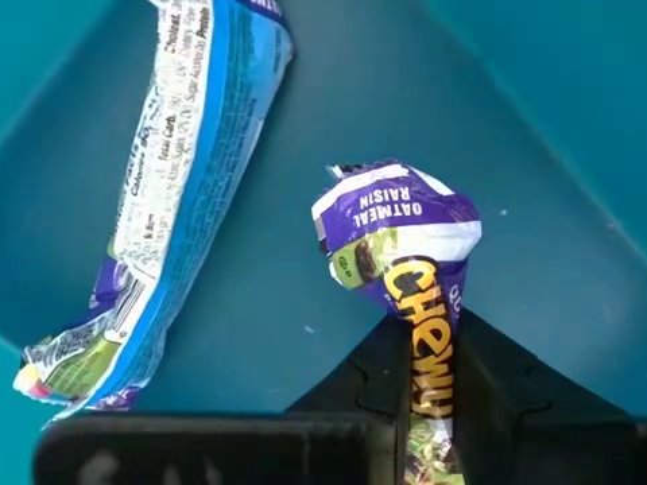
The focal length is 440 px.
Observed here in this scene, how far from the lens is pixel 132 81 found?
130 millimetres

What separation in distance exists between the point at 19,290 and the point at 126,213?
0.222 ft

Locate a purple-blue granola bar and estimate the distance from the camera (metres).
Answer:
(395, 228), 0.081 metres

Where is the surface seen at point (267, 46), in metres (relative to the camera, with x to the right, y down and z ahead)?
(-0.013, -0.046, 0.105)

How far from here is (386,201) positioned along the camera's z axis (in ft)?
0.275

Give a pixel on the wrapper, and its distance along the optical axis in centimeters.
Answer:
(426, 353), 8.1 centimeters

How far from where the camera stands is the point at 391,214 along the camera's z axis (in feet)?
0.270

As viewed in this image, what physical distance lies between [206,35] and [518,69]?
0.083 meters

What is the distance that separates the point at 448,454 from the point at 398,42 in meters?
0.106

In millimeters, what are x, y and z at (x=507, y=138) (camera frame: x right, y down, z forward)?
(56, -32, 128)

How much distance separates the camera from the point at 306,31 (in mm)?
123

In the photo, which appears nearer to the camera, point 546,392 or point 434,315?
point 546,392

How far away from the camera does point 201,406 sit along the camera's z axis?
0.157m

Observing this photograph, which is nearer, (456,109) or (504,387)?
(504,387)

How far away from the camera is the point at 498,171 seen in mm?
131

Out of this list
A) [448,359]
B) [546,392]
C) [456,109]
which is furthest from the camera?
[456,109]

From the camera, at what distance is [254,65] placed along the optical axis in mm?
103

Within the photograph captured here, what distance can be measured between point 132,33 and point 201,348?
9.8 cm

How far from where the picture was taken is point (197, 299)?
14.6 centimetres
